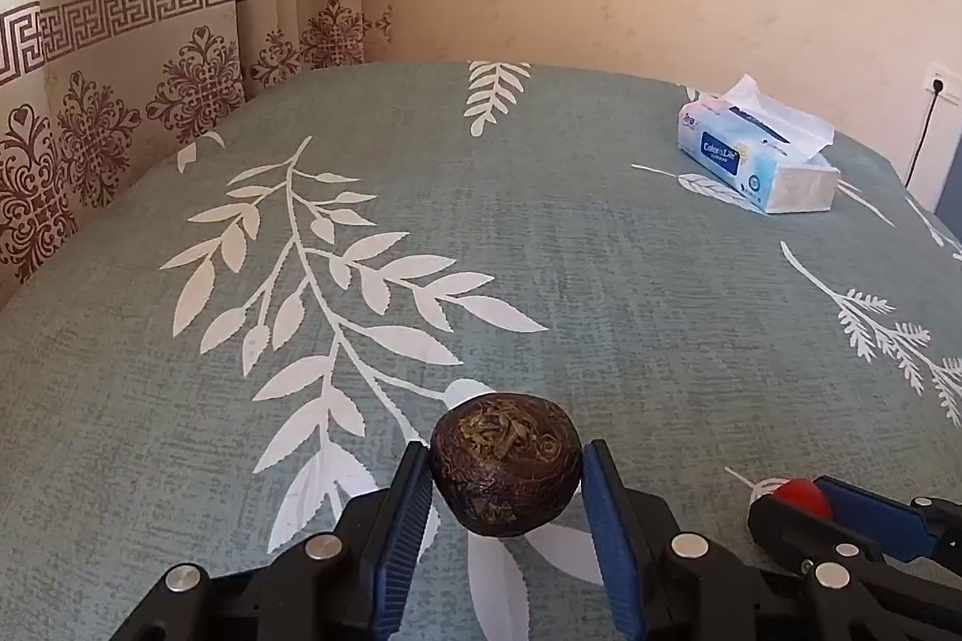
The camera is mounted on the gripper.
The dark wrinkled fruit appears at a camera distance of eleven centimetres.
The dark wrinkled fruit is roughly four centimetres across.
